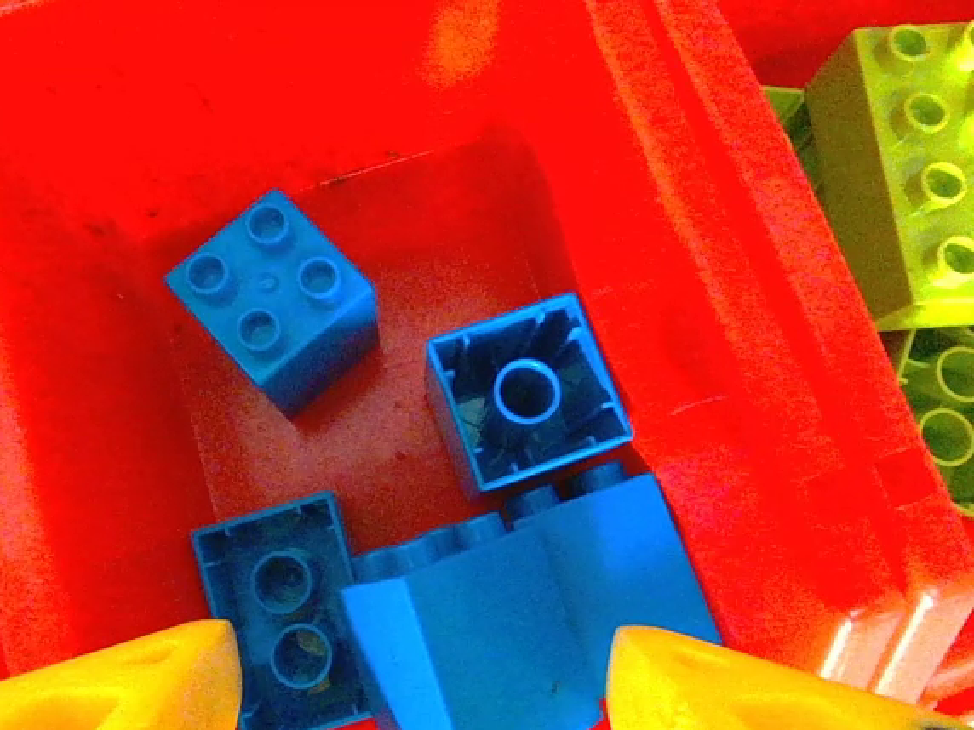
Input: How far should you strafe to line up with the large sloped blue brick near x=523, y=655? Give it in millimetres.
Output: Should be 18 mm to the right.
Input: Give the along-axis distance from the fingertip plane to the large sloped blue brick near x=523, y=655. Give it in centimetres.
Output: I'd say 2.0 cm.
